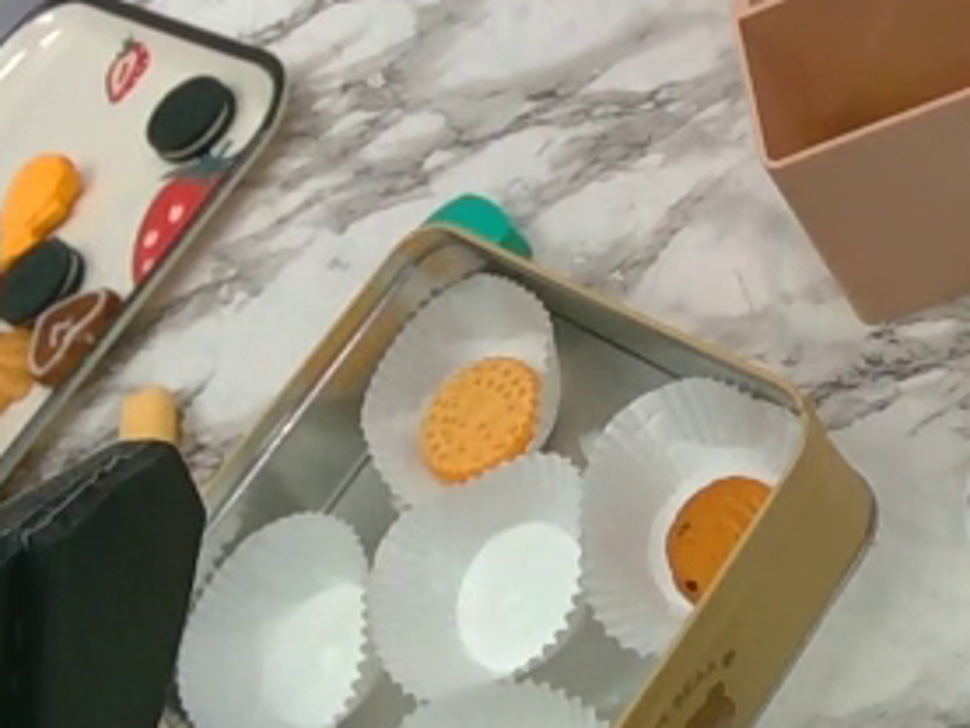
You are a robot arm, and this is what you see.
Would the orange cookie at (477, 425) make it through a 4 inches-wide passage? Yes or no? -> Yes
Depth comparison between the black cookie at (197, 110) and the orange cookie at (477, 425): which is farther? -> The black cookie, I'd say.
